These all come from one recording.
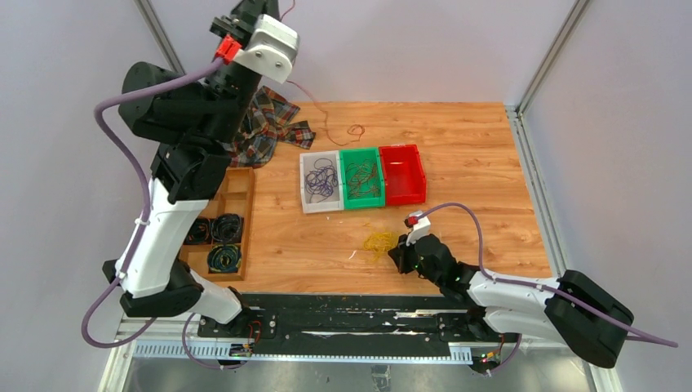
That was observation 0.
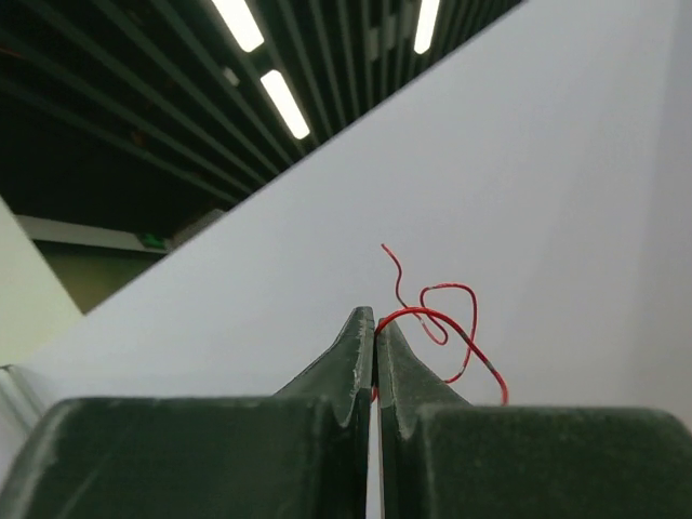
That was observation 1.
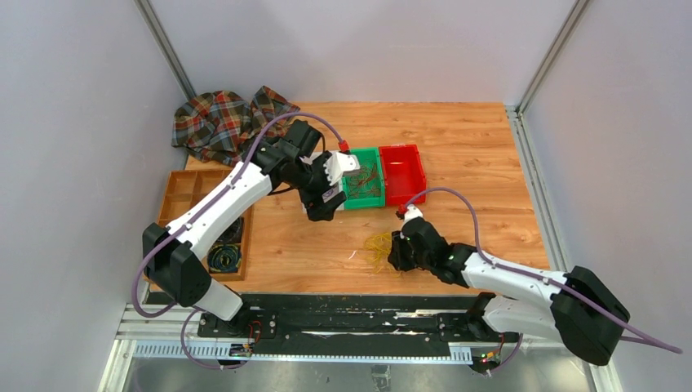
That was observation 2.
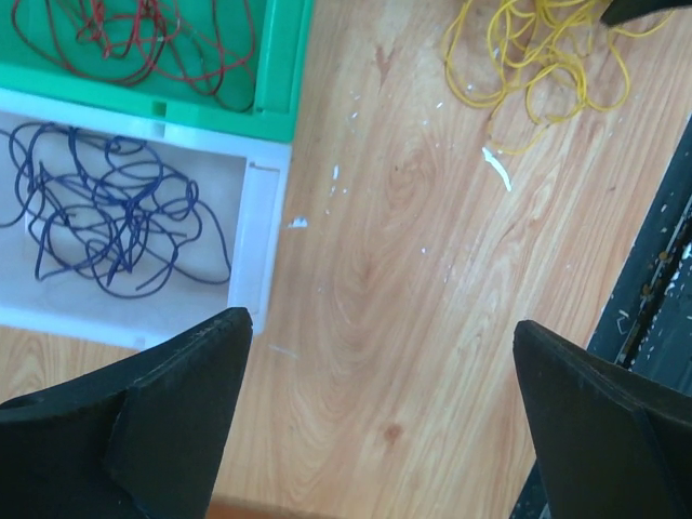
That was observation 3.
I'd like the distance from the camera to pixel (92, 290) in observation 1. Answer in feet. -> Pixel (92, 290) in observation 1 sits 10.8 ft from the camera.
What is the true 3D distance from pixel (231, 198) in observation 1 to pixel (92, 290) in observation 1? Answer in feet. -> The estimated distance from pixel (92, 290) in observation 1 to pixel (231, 198) in observation 1 is 4.5 ft.
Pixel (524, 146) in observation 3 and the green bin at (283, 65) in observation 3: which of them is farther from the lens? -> Ranking pixel (524, 146) in observation 3 and the green bin at (283, 65) in observation 3 by depth, the farther comes out as pixel (524, 146) in observation 3.
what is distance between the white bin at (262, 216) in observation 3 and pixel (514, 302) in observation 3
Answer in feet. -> The distance from the white bin at (262, 216) in observation 3 to pixel (514, 302) in observation 3 is 0.6 ft.
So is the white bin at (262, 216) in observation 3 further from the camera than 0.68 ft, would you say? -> Yes.
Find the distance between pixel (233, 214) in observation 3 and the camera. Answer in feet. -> Pixel (233, 214) in observation 3 lies at roughly 1.0 ft from the camera.
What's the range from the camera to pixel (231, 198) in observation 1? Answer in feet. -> Along the camera's viewing axis, pixel (231, 198) in observation 1 is 13.7 ft out.
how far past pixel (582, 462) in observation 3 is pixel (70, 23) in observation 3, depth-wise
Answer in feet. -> Pixel (70, 23) in observation 3 is more remote from the camera than pixel (582, 462) in observation 3 by 0.7 ft.
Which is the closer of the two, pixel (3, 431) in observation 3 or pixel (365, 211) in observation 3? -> Of pixel (3, 431) in observation 3 and pixel (365, 211) in observation 3, the camera is closer to pixel (3, 431) in observation 3.
